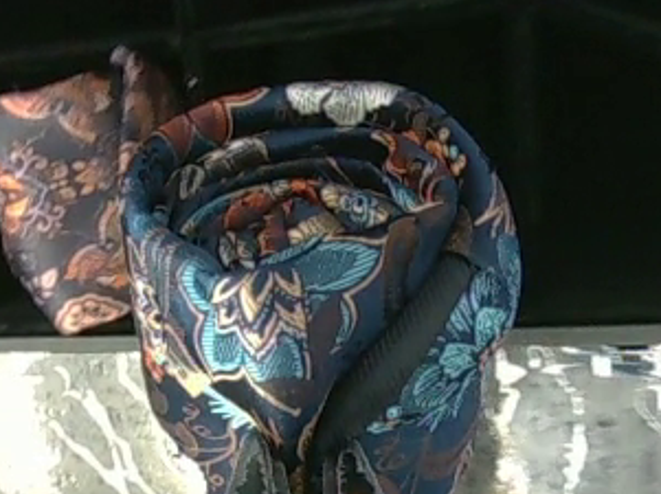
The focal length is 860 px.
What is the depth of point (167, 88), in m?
0.23
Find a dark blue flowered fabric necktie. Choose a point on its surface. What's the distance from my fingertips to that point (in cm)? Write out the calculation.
Where the fingertips would meet: pixel (308, 451), depth ~ 14.9 cm
Dark blue flowered fabric necktie: pixel (321, 251), depth ~ 12.3 cm
Ahead = object depth - fingertip depth = 12.3 - 14.9 = -2.6 cm
Right of the fingertips ~ 0.2 cm
Down from the fingertips ~ -3.2 cm
Total distance = sqrt(ahead**2 + right**2 + down**2) = sqrt((-2.6)**2 + 0.2**2 + (-3.2)**2) = 4.1 cm
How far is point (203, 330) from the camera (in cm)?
12.7
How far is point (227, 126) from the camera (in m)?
0.16
